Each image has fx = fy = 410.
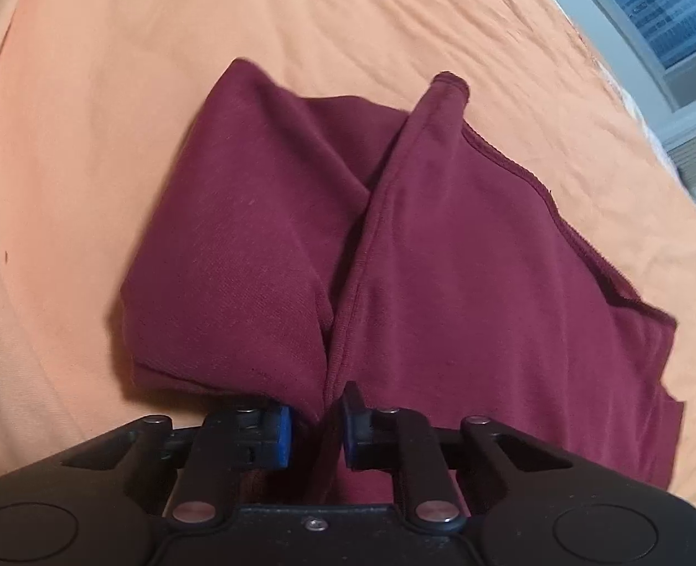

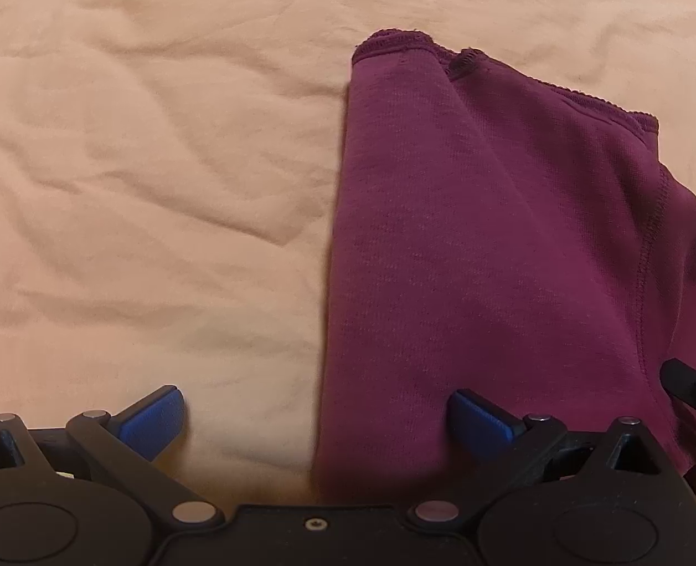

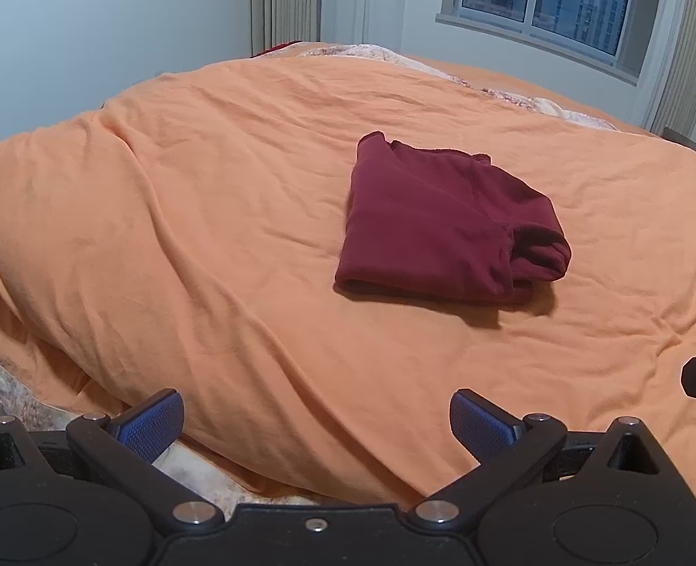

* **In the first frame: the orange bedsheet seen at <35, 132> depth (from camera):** 14 cm
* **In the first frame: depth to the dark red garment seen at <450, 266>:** 20 cm
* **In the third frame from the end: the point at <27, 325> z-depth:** 12 cm
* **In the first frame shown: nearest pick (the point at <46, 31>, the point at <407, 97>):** The point at <46, 31>
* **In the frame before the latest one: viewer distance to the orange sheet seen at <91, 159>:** 17 cm
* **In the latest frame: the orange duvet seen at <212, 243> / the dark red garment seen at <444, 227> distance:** 25 cm
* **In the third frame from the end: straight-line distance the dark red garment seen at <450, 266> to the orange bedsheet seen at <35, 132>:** 20 cm
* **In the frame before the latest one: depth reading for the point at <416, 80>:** 16 cm
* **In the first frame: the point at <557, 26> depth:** 46 cm
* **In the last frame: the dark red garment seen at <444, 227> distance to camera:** 44 cm
